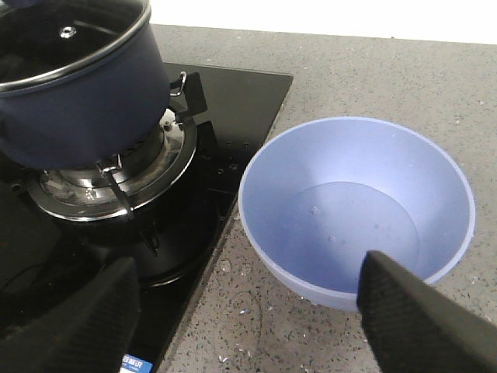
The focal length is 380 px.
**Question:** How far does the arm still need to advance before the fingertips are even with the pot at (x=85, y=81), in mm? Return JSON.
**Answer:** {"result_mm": 163}

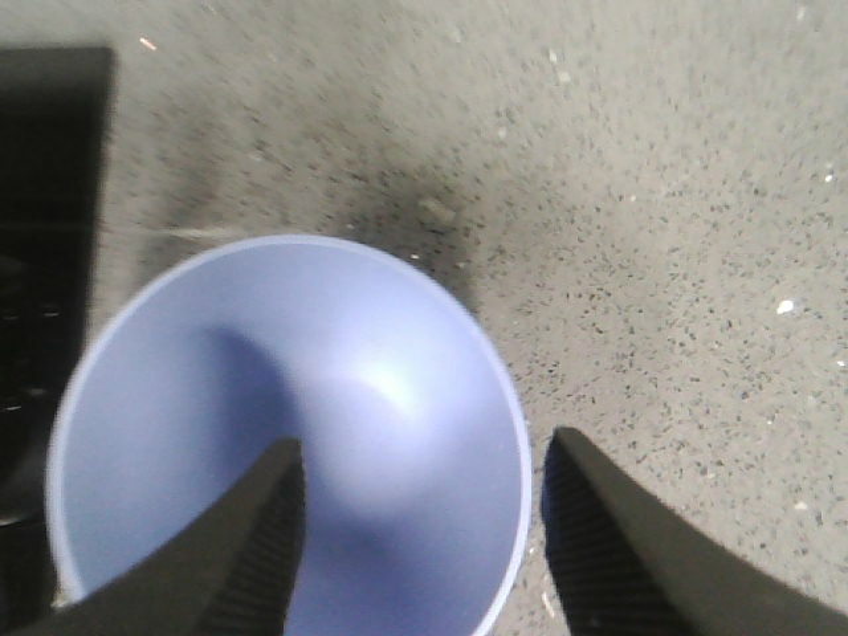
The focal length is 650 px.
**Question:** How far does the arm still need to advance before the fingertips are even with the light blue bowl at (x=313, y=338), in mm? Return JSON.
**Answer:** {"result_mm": 134}

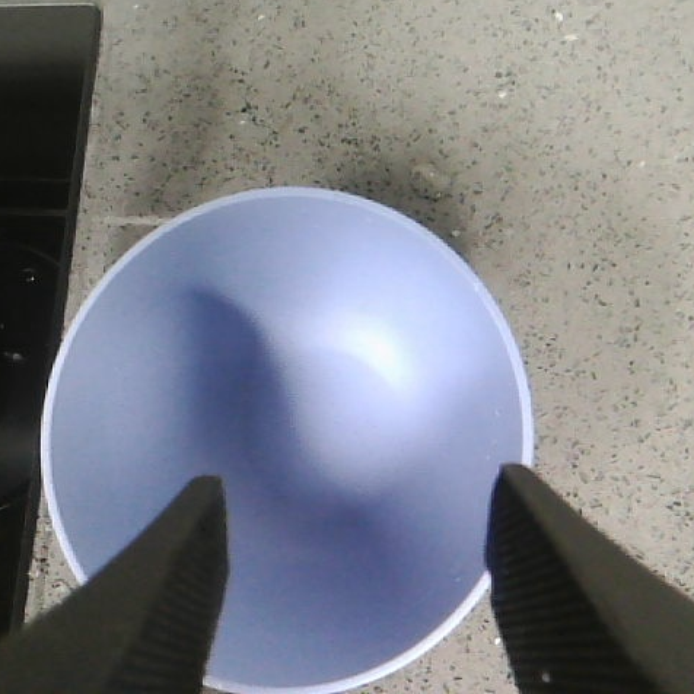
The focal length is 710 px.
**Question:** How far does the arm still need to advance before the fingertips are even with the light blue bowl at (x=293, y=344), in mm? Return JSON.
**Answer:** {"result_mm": 161}

